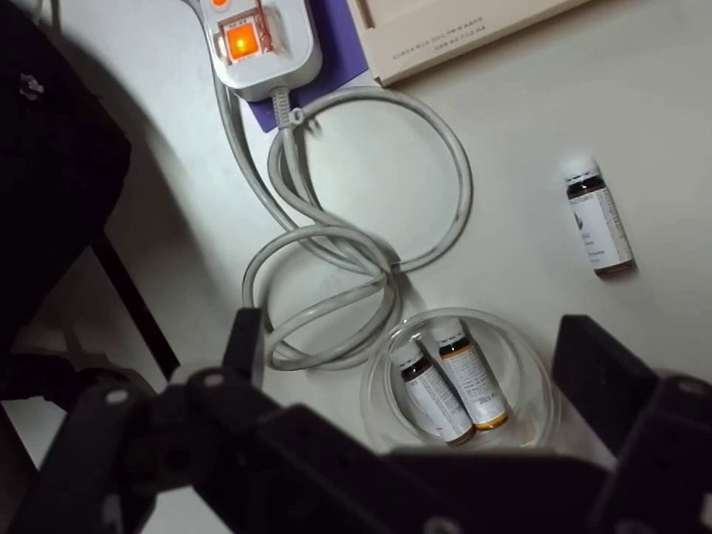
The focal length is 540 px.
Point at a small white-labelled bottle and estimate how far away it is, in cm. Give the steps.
Pixel: (431, 394)
Endpoints: (400, 347), (463, 442)
Apparent size = sqrt((463 - 400)^2 + (442 - 347)^2) = 114 px
Actual size ≈ 7.9 cm
Depth = focal length * actual size / apparent size = 540 * 7.9 / 114 = 37.4 cm
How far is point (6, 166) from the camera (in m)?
0.34
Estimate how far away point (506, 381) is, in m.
0.40
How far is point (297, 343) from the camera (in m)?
0.43
